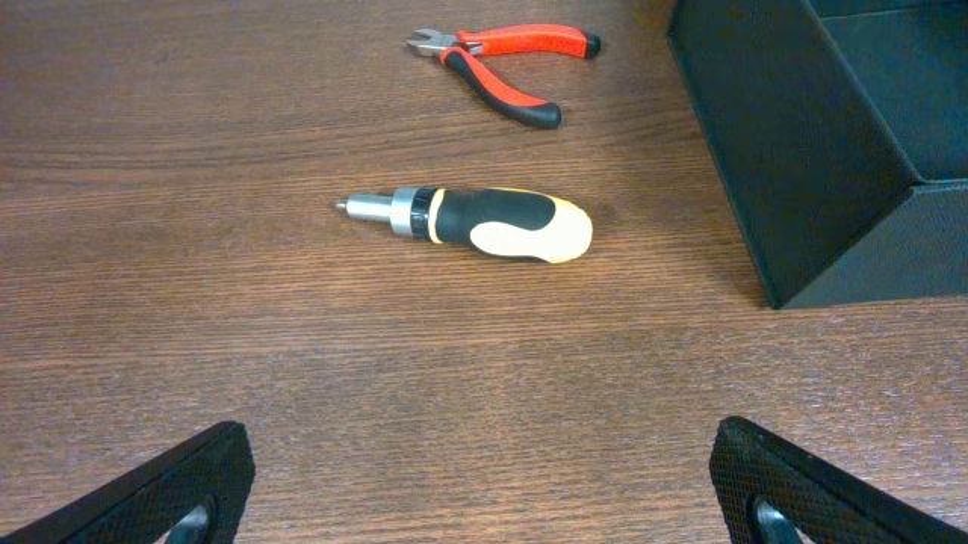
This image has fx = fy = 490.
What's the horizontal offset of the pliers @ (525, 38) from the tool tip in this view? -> 2.3 cm right.
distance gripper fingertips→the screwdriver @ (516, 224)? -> Approximately 11.5 cm.
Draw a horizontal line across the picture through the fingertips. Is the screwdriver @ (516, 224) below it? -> No.
